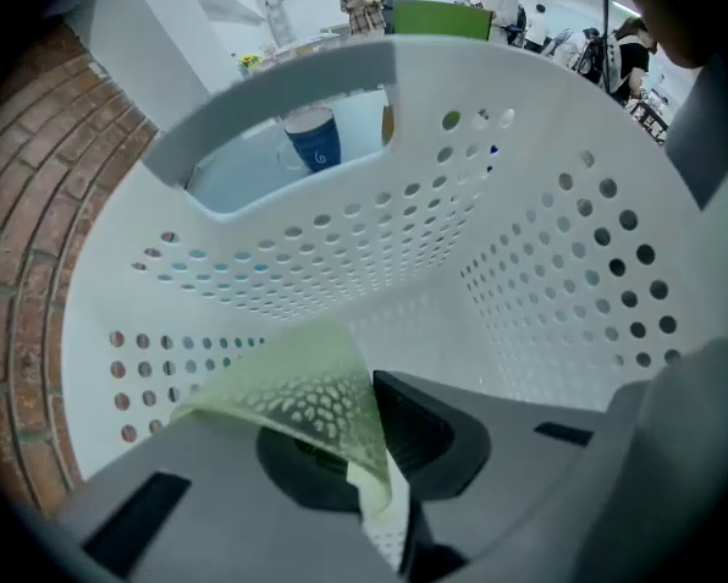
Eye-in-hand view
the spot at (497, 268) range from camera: 14.4 cm
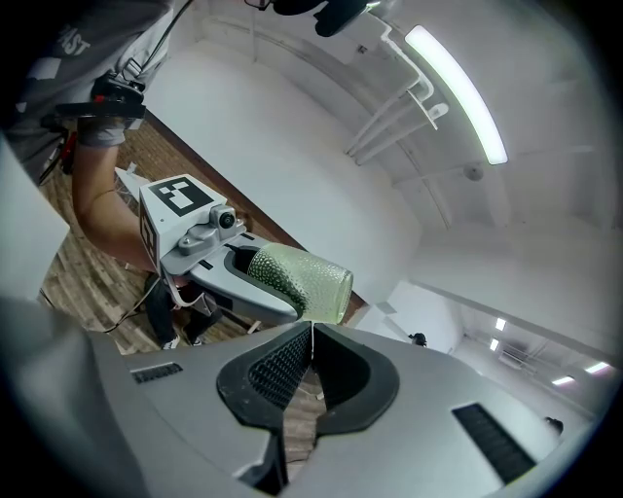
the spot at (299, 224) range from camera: 178.3 cm
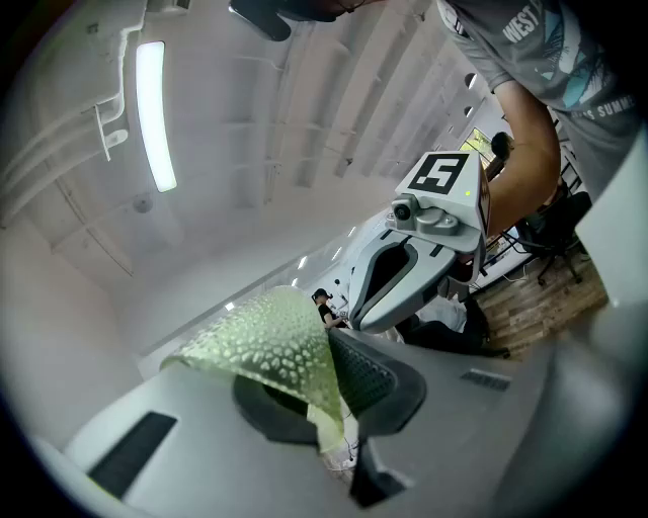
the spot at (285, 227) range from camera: 272.0 cm
